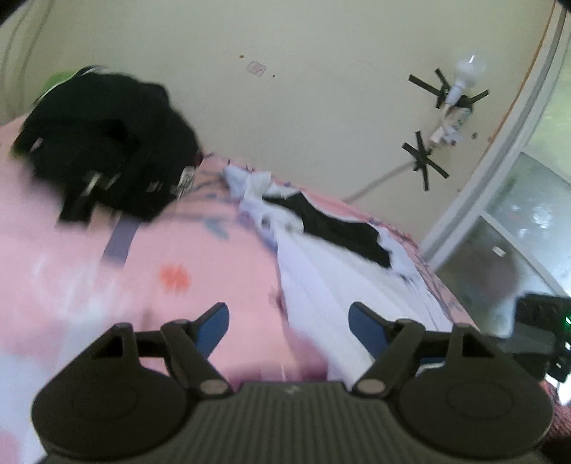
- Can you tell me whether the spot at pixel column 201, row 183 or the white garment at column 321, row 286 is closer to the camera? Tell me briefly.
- Pretty sure it's the white garment at column 321, row 286.
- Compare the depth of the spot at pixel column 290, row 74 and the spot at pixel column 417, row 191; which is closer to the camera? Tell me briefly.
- Pretty sure it's the spot at pixel column 290, row 74.
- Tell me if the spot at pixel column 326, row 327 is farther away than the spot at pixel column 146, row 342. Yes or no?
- Yes.
